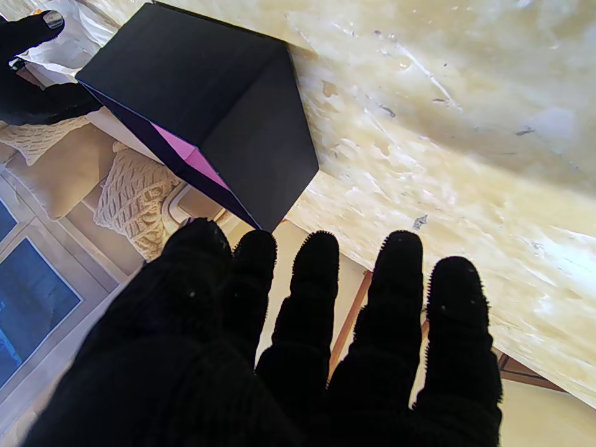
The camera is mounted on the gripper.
<question>Could you estimate how far the spot at (355,113) is from the camera? In inches, please.</question>
<answer>Close to 8.0 inches.</answer>
<question>Could you estimate how far the spot at (510,83) is from the camera? In inches, please.</question>
<answer>Close to 5.1 inches.</answer>
<question>Could you estimate how far the box at (220,105) is from the camera? In inches, please.</question>
<answer>Close to 7.0 inches.</answer>
<question>Could you estimate how far the spot at (551,293) is from the camera? In inches, please.</question>
<answer>Close to 9.3 inches.</answer>
<question>Could you estimate how far the spot at (546,351) is from the camera? In inches, please.</question>
<answer>Close to 12.8 inches.</answer>
<question>Could you estimate how far the spot at (225,152) is from the camera? In inches, please.</question>
<answer>Close to 7.3 inches.</answer>
<question>Please report the distance between the lens and the spot at (507,207). In inches, please.</question>
<answer>Roughly 7.5 inches from the viewpoint.</answer>
<question>what depth is the spot at (135,269) at
In inches, please.</question>
<answer>The camera is 22.2 inches from the spot at (135,269).</answer>
